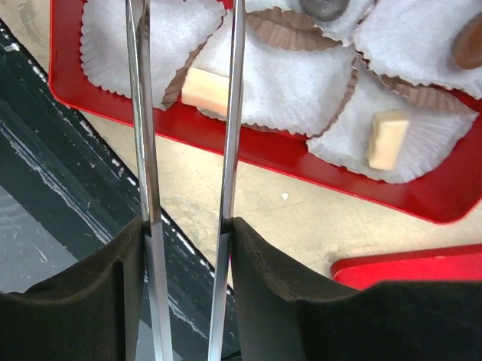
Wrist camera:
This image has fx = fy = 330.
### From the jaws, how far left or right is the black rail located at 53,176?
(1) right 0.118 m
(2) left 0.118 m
2

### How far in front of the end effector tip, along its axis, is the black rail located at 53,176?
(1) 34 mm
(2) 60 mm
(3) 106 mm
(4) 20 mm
3

